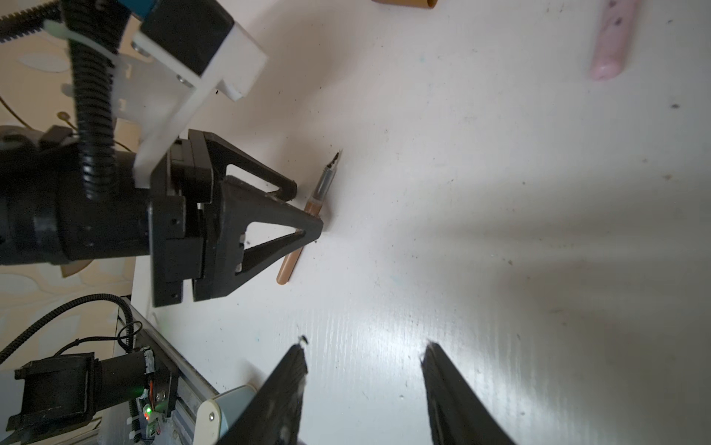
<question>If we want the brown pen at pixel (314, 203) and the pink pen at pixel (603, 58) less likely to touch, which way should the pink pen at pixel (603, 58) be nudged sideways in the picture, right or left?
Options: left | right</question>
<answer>right</answer>
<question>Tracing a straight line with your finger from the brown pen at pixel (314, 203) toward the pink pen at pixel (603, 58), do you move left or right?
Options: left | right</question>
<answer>right</answer>
